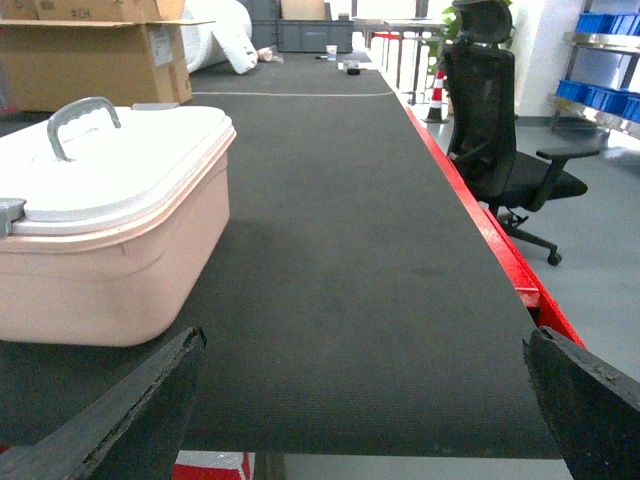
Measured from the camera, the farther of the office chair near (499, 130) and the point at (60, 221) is the office chair near (499, 130).
